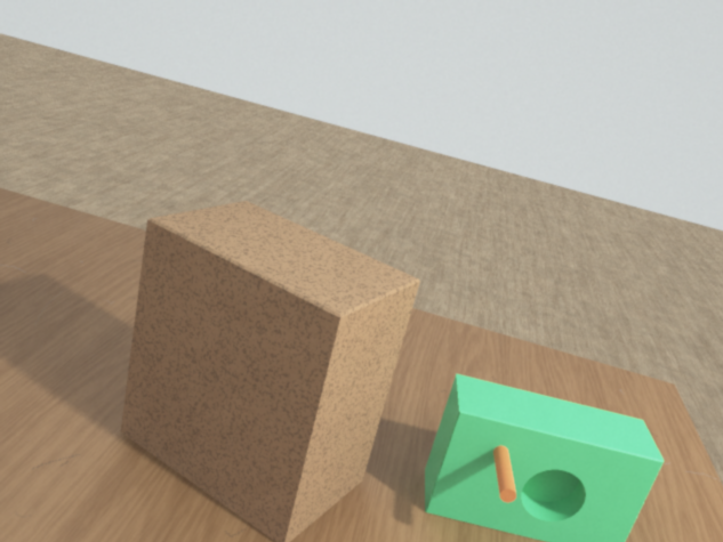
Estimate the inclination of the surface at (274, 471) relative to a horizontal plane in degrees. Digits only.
90
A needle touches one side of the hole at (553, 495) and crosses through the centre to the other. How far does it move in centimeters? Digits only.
2.4
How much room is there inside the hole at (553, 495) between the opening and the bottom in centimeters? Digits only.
1.1
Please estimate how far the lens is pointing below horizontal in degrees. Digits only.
22
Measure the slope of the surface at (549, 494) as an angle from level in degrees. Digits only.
90
